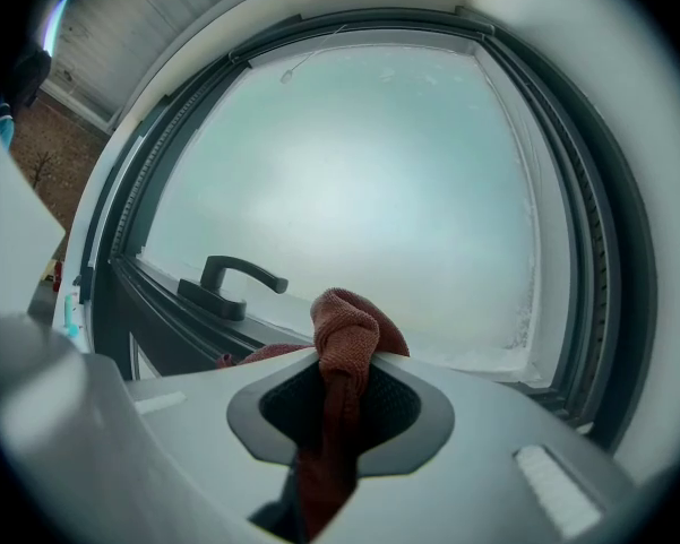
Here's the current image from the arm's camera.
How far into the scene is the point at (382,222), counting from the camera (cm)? roughly 18 cm
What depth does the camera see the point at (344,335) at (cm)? roughly 9 cm
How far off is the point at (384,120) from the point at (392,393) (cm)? roughly 31 cm
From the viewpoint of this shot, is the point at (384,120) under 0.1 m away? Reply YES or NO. NO
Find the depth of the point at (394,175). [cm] roughly 18 cm
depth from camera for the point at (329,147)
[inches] roughly 8 in
